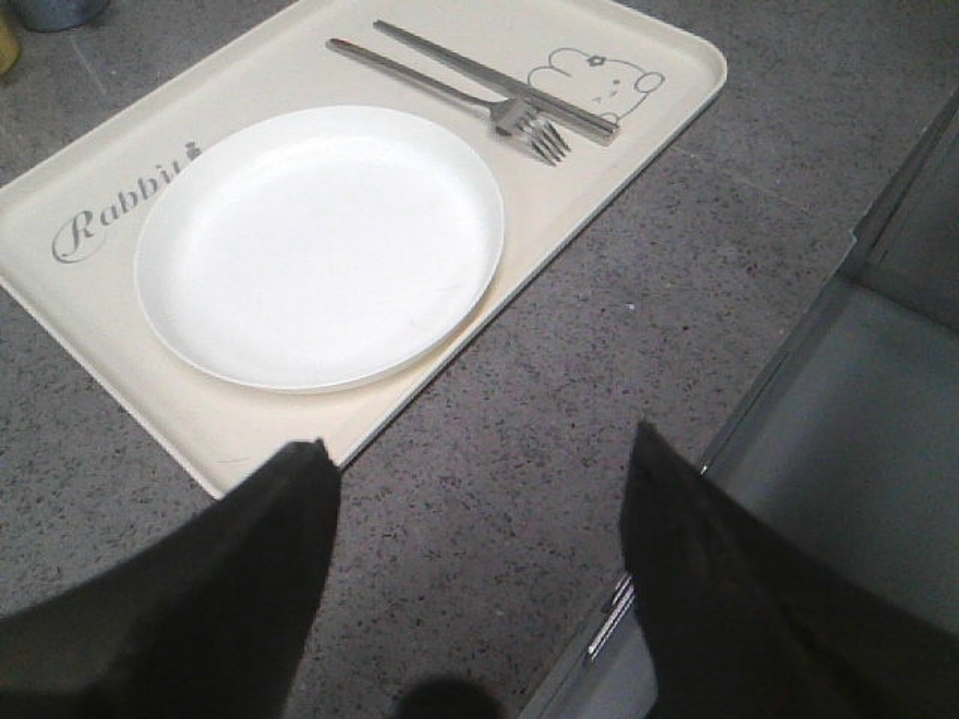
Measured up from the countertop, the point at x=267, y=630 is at 0.20 m.
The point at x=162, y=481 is 0.00 m above the countertop.
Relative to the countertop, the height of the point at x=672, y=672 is 0.19 m.
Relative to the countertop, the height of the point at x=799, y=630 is 0.22 m.
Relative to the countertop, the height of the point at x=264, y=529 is 0.21 m.
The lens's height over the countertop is 0.30 m.
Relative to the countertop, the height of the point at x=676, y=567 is 0.20 m.
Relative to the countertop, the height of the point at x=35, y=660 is 0.23 m.
